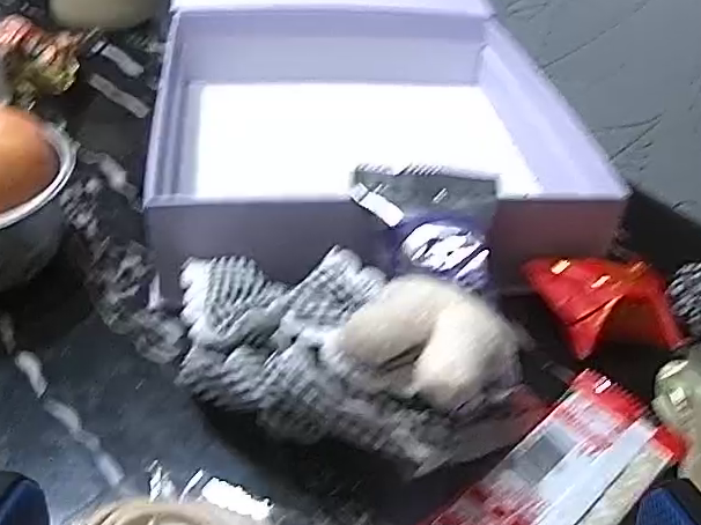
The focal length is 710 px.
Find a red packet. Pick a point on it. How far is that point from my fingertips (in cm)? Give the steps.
Where the fingertips would meet: pixel (333, 456), depth ≈ 13.1 cm
Red packet: pixel (604, 301), depth ≈ 30.1 cm
Forward = object depth - fingertip depth = 30.1 - 13.1 = 17.0 cm
Right of the fingertips ≈ 12.0 cm
Down from the fingertips ≈ -2.2 cm
Total distance = sqrt(forward^2 + right^2 + down^2) = sqrt(17.0^2 + 12.0^2 + (-2.2)^2) = 20.9 cm
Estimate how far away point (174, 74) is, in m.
0.408
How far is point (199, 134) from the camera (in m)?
0.426
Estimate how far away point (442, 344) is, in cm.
21.6
